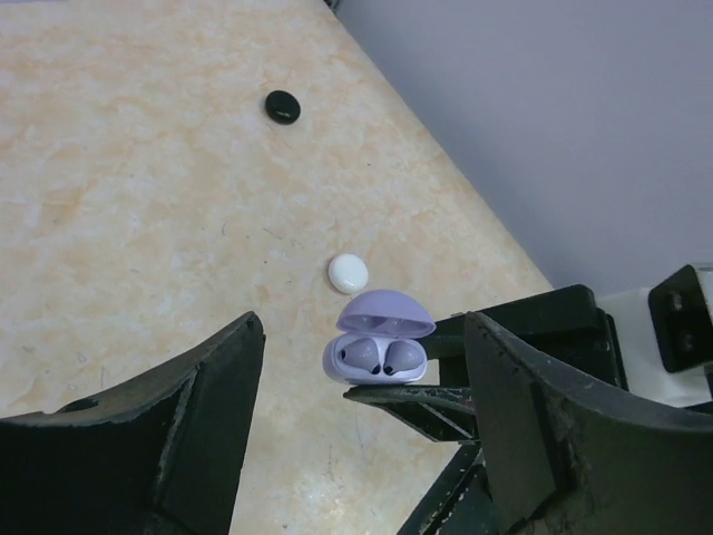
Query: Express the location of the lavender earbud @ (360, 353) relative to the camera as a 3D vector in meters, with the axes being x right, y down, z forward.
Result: (-0.001, 0.038, 0.194)
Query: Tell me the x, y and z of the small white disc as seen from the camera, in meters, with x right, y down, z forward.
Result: (-0.017, 0.000, 0.517)
